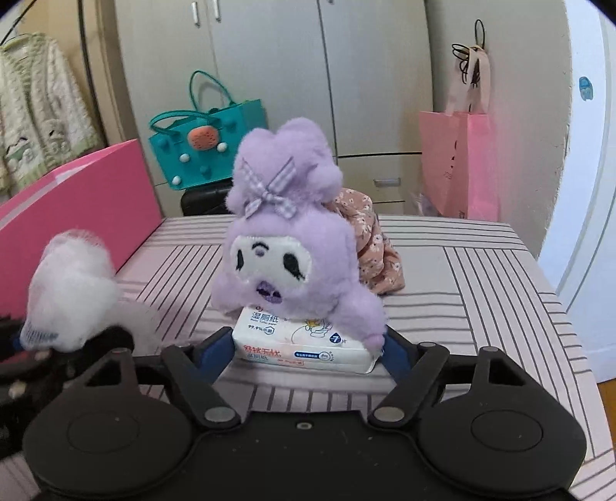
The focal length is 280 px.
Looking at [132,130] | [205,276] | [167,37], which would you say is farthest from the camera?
[132,130]

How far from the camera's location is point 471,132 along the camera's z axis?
44.6cm

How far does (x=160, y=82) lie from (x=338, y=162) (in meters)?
0.701

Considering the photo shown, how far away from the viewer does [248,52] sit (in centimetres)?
71.2

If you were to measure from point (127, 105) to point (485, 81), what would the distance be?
50.94 inches

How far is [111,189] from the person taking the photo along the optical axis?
0.234 m

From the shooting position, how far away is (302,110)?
2.743 feet

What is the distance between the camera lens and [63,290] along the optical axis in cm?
8.6

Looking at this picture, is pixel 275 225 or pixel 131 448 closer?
pixel 131 448

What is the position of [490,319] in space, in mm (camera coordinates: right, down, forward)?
(124, 35, 159)

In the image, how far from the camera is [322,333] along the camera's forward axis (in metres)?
0.134

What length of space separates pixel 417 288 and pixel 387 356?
8.5 centimetres

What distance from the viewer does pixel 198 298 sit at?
0.681 ft

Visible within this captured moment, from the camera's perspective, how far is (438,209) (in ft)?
2.287

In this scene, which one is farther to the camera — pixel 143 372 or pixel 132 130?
pixel 132 130

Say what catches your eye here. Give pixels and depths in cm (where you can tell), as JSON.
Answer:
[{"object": "white mesh puff", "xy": [69, 285]}, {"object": "purple plush toy", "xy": [285, 246], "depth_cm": 12.8}, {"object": "wardrobe", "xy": [308, 76], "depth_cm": 76.7}]

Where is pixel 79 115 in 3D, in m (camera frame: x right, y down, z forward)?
(-0.895, -0.603, 0.763)

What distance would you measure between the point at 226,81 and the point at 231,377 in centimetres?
93.4
